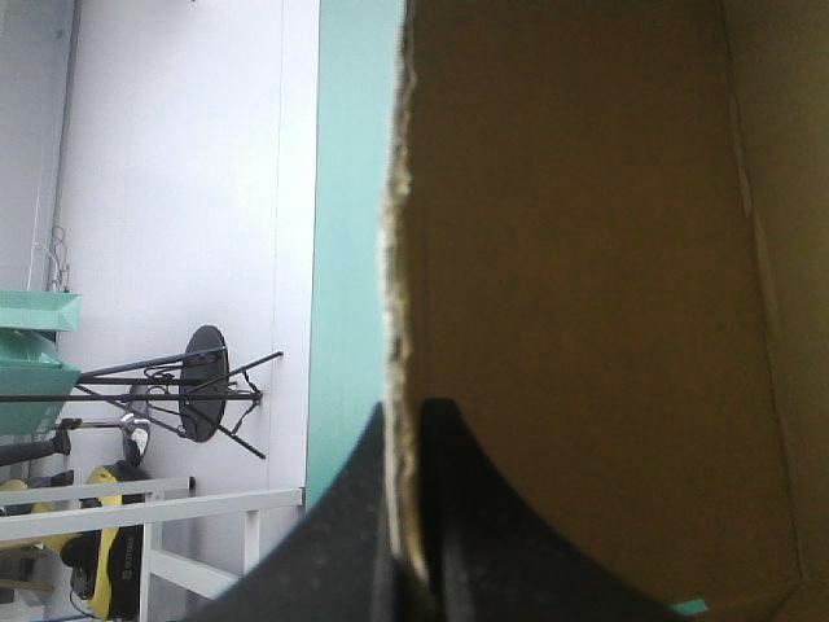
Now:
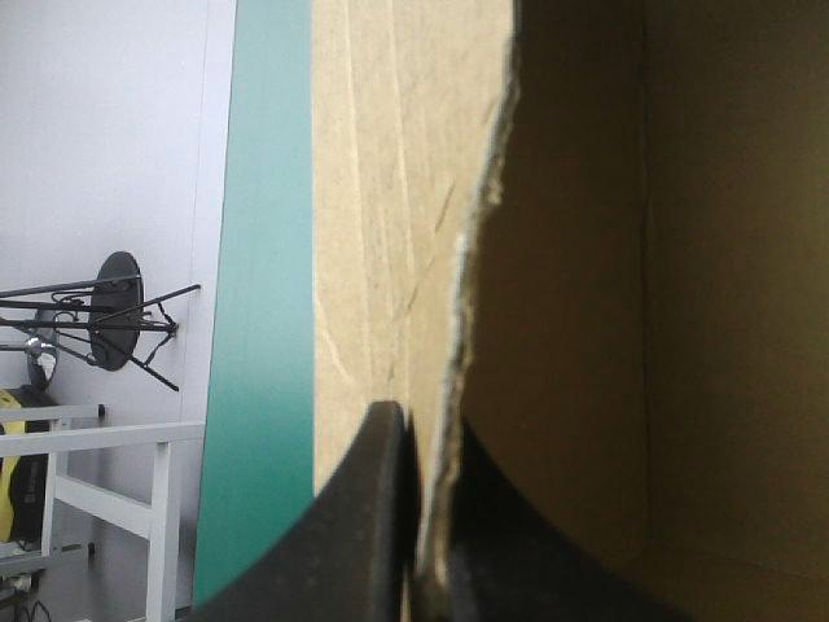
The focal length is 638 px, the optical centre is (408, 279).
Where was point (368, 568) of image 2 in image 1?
on the gripper
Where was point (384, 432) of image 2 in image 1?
on the gripper
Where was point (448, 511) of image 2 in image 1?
on the gripper
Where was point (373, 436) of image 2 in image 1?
on the gripper
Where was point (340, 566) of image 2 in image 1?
on the gripper
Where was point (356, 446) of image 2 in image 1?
on the gripper
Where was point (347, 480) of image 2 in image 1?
on the gripper
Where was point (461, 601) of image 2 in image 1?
on the gripper
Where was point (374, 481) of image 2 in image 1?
on the gripper
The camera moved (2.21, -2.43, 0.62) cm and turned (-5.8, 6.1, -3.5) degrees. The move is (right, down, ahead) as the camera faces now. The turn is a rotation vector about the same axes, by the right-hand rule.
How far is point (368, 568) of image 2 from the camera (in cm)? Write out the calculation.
In image 1: it moves with the camera, so can't triangulate
Depth by eye ≈ 6.7 cm
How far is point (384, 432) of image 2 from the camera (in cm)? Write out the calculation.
In image 1: it moves with the camera, so can't triangulate
Depth by eye ≈ 10.1 cm
